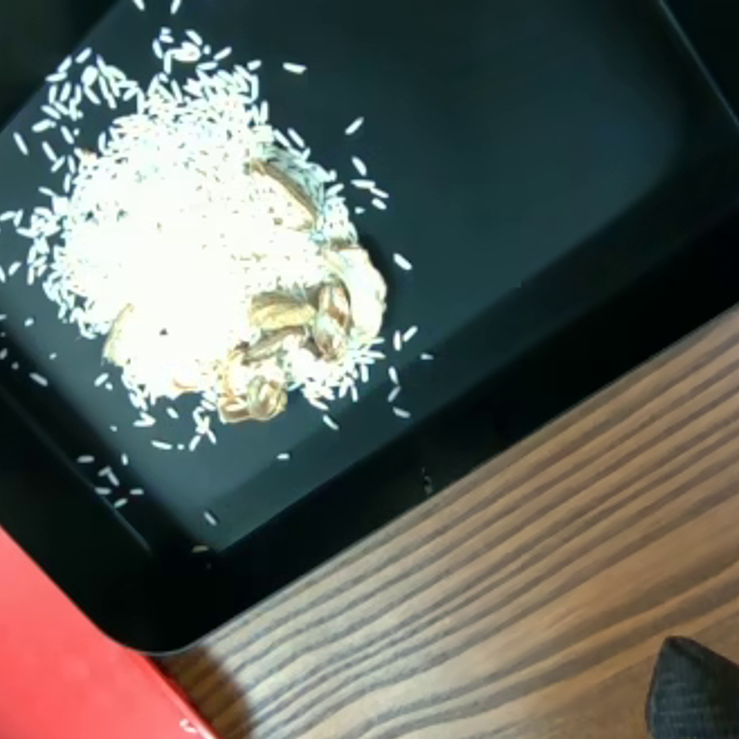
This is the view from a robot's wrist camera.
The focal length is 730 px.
Input: Assuming x increases rightward, does the black tray at (616, 147) have a smaller x-coordinate than the image's centre pixel?
a: yes
b: no
Output: b
Input: Suppose the black tray at (616, 147) gets flicked horizontally so it crosses the whole picture before leaving. Does it go right or left?
a: left
b: right
Output: a
